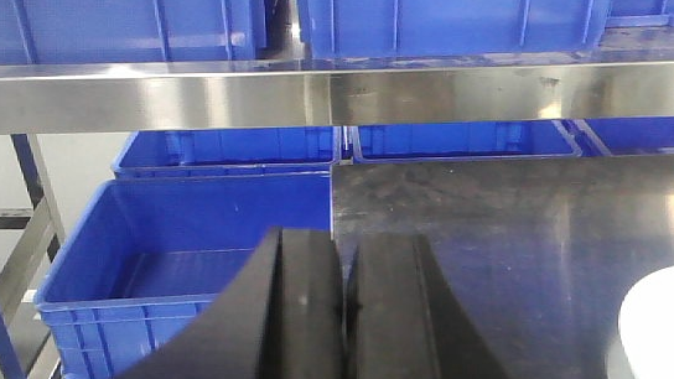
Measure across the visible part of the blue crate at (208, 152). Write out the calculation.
True size ~ 43.3 cm
Edges: (119, 155), (342, 149)
Apparent size = sqrt((342 - 119)**2 + (155 - 149)**2) = 223 px
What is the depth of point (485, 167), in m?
0.62
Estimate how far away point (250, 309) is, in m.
0.09
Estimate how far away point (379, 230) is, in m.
0.54
